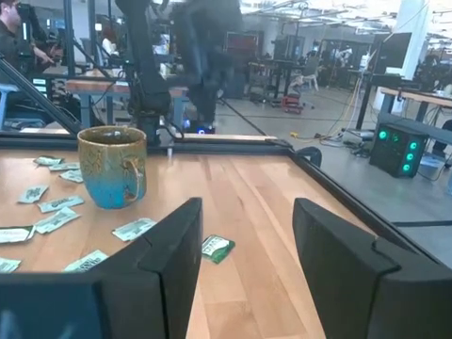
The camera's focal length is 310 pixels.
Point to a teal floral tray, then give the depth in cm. Not in frame.
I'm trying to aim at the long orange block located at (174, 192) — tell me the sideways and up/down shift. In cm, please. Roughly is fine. No long orange block in this image.
